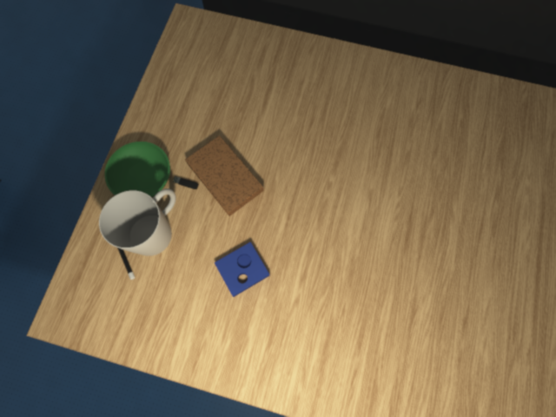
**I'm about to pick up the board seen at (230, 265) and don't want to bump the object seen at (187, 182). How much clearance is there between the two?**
About 0.143 meters.

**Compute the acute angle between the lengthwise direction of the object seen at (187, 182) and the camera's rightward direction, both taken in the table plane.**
About 18°.

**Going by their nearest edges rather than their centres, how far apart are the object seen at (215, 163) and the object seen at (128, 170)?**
About 0.029 meters.

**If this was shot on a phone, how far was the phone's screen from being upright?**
About 72°.

